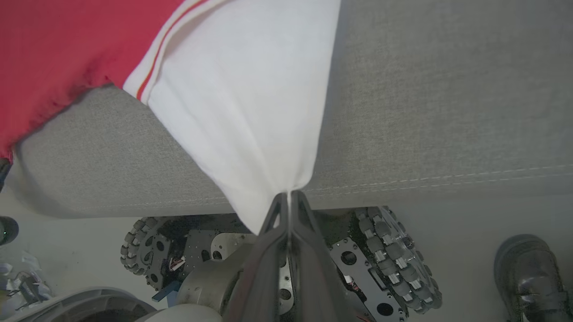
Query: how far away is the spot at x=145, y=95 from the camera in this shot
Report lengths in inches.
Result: 5.6 in
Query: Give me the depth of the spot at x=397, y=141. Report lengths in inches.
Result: 5.0 in
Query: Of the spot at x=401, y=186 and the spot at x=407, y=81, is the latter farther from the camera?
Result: no
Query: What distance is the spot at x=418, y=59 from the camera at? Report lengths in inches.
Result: 4.4 in
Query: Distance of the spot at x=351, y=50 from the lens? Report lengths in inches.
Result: 4.7 in
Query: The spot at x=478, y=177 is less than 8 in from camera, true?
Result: yes
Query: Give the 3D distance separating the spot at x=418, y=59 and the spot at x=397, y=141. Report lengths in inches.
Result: 1.7 in
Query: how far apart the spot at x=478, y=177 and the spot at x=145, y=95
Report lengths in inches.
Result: 8.2 in
